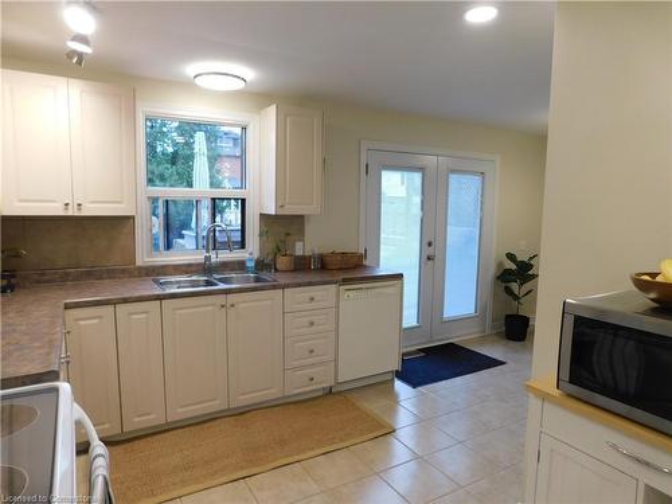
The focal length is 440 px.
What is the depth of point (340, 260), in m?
3.791
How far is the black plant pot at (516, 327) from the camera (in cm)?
486.3
